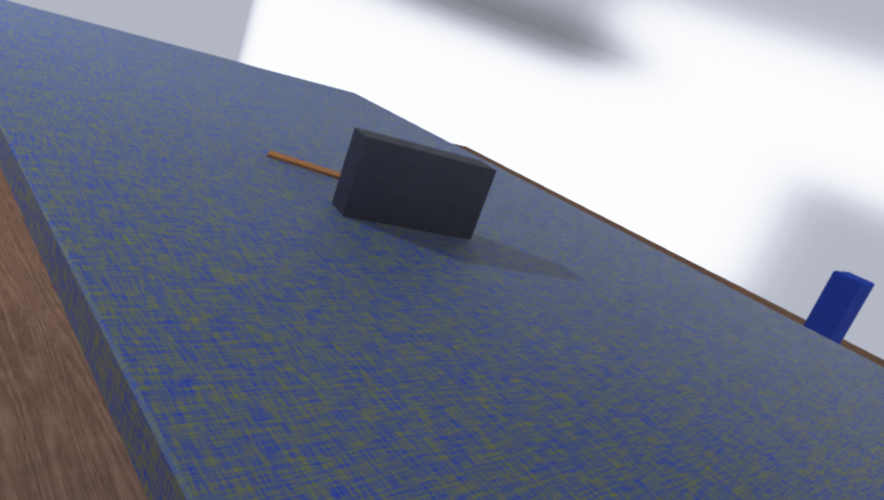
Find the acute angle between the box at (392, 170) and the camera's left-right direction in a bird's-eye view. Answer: ~28 deg
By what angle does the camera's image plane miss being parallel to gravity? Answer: ~16 deg
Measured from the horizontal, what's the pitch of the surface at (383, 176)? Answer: ~90 deg
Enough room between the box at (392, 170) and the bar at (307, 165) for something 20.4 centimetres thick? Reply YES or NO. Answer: NO
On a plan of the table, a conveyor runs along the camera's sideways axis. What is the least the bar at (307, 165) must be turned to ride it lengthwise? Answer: ~4 deg
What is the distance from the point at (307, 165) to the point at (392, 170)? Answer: ~17.0 centimetres
